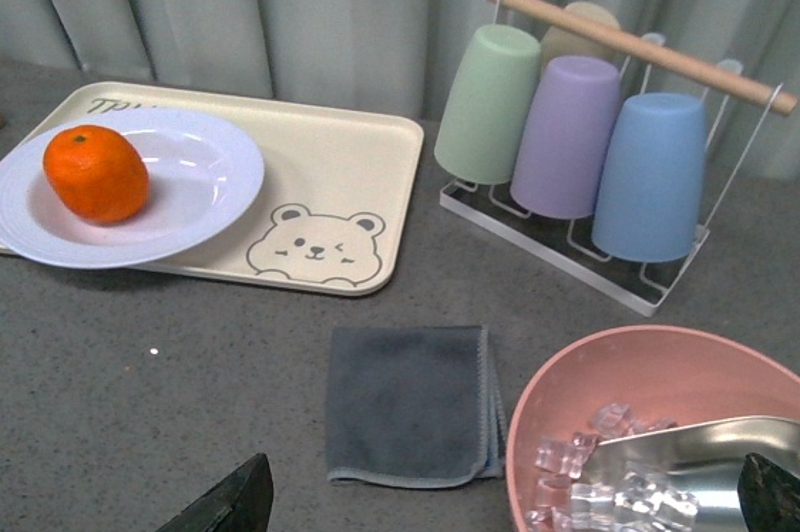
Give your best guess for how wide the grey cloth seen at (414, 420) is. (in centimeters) 12.2 cm
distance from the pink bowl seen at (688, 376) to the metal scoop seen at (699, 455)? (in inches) 2.3 in
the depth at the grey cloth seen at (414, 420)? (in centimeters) 39.0 cm
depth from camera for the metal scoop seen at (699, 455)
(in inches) 12.6 in
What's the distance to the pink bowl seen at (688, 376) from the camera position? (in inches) 14.1 in
